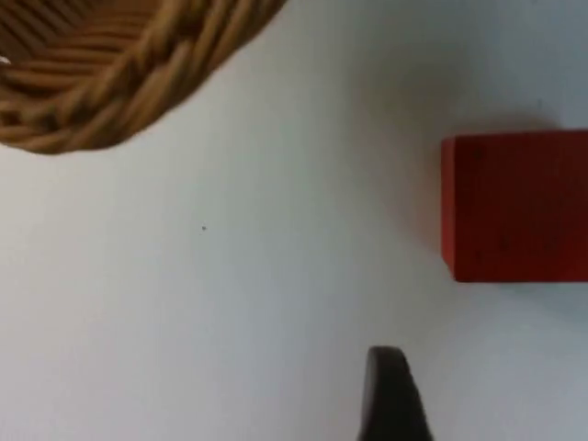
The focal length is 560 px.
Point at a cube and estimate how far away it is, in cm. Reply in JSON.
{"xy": [514, 207], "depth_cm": 17.6}
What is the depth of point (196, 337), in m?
0.254
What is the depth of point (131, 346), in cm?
26.0
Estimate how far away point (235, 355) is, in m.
0.252
